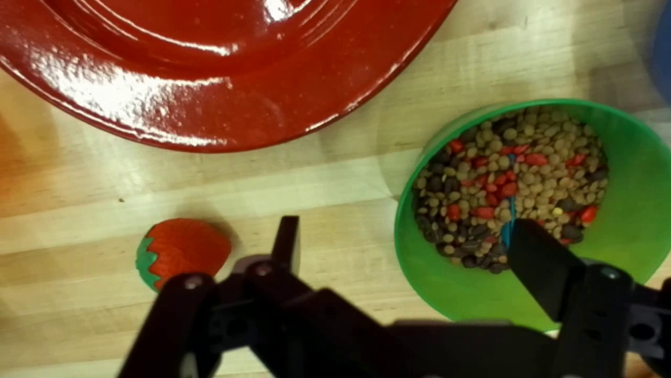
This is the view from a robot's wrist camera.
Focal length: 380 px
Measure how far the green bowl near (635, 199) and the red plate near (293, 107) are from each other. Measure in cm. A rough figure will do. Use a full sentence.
The estimated distance from the red plate near (293, 107) to the green bowl near (635, 199) is 17cm.
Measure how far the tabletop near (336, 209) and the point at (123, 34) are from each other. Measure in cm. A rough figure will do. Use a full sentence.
The estimated distance from the point at (123, 34) to the tabletop near (336, 209) is 14cm.
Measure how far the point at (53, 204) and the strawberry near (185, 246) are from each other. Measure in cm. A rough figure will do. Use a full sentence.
The estimated distance from the strawberry near (185, 246) to the point at (53, 204) is 10cm.
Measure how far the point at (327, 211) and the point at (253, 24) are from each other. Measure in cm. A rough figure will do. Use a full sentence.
The estimated distance from the point at (253, 24) to the point at (327, 211) is 11cm.
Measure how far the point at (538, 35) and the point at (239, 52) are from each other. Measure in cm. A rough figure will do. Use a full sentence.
The estimated distance from the point at (239, 52) to the point at (538, 35) is 14cm.
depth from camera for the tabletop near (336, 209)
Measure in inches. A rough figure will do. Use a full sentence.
The depth of the tabletop near (336, 209) is 9in.
